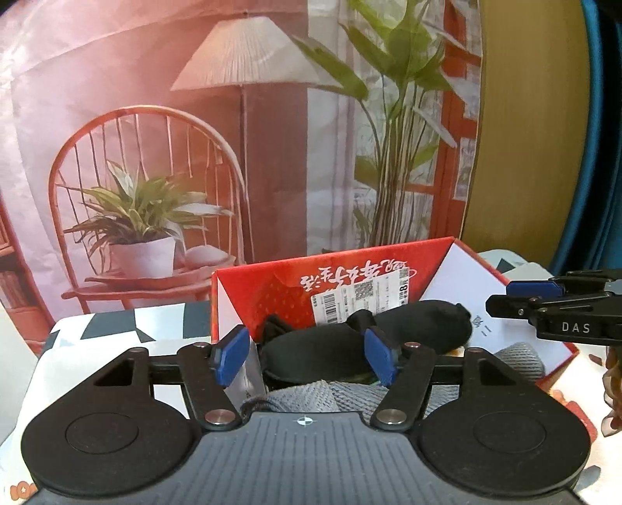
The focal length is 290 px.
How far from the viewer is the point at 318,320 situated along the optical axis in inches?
14.15

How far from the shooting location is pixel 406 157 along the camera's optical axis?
0.537 metres

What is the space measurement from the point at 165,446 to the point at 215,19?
20.80 inches

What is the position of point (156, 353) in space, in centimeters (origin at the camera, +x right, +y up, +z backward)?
(-20.9, -13.0, -35.6)

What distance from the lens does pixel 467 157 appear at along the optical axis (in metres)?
0.563

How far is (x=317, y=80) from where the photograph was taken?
16.96 inches

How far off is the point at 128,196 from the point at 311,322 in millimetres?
398

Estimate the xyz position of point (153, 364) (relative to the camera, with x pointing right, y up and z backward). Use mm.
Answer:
(-51, -35, -85)

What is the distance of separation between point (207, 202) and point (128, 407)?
1.608 feet

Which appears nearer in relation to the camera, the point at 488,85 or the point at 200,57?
the point at 200,57

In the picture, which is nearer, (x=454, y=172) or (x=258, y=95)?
(x=258, y=95)

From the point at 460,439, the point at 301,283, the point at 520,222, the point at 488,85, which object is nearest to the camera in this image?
the point at 460,439

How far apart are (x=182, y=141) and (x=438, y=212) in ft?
1.828

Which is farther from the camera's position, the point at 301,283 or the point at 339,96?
the point at 339,96

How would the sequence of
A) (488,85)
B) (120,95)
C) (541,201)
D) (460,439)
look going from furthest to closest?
(541,201) > (488,85) > (120,95) > (460,439)

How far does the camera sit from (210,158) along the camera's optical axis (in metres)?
0.464

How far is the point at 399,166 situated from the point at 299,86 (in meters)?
0.254

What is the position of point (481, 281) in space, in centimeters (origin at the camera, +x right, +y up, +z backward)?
(21.3, -2.6, -30.6)

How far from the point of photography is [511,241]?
0.622 meters

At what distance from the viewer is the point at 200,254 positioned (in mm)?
554

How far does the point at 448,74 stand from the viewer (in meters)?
0.454

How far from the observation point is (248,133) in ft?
1.497

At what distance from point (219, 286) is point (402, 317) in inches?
8.01
